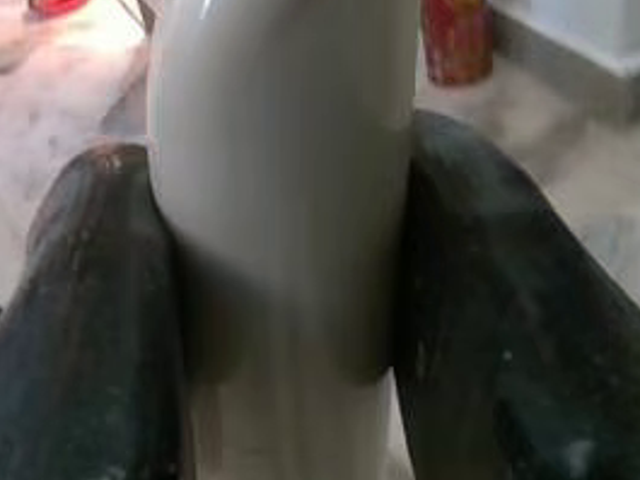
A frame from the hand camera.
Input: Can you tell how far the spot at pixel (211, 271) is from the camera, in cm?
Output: Its depth is about 7.9 centimeters.
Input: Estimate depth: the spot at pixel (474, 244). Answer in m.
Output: Roughly 0.069 meters from the viewpoint.
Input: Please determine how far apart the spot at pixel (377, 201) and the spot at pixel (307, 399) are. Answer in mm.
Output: It comes to 25 millimeters.
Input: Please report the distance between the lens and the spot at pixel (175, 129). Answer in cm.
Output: That's 7.5 centimeters.
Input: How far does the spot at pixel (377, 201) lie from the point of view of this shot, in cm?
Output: Roughly 7.3 centimeters from the viewpoint.
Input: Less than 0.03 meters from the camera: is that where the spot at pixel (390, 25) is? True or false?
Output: False.
